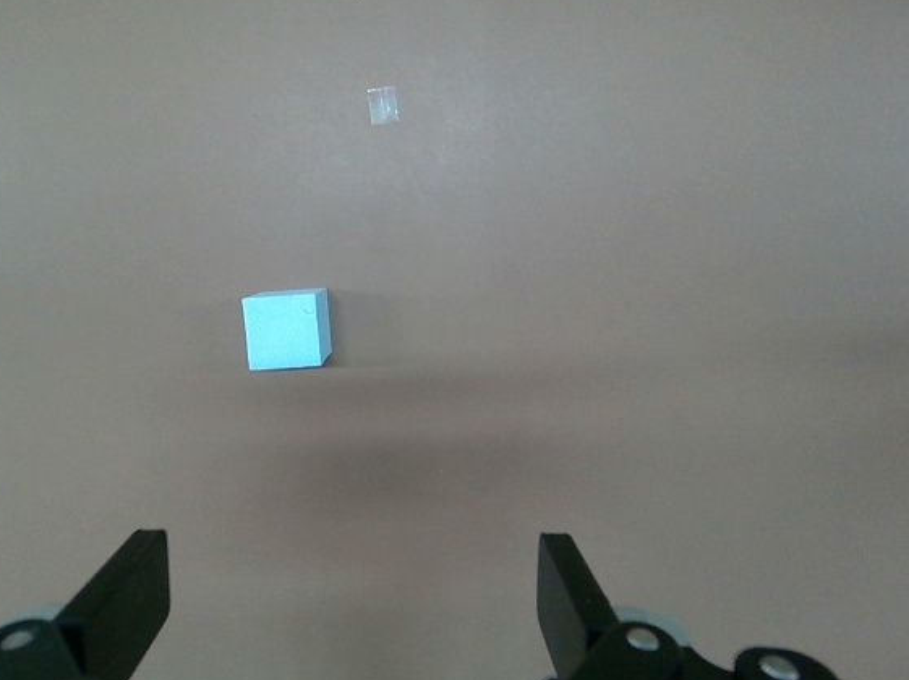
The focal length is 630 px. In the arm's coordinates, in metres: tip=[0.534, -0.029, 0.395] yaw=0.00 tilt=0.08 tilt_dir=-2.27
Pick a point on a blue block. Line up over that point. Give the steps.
Blue block: pixel (284, 321)
Where the gripper would land: (407, 308)
Error right in the picture ≈ -0.099 m
Error up in the picture ≈ 0.000 m
Picture right, in the arm's axes = (cos(yaw), sin(yaw)) = (cos(0.00), sin(0.00)) = (1.000, 0.000)
Picture up, in the arm's axes = (-sin(yaw), cos(yaw)) = (0.000, 1.000)
Move = error right × picture right + error up × picture up = -0.099 × (1.000, 0.000) + 0.000 × (0.000, 1.000) = (-0.099, 0.000) m
Goal = tip + move = (0.534, -0.029) + (-0.099, 0.000) = (0.435, -0.029) m
Length of the move = √((-0.099)² + 0.000²) = 0.099 m
Lined up already (within 0.02 m)? 0.099 ≥ 0.02, so no
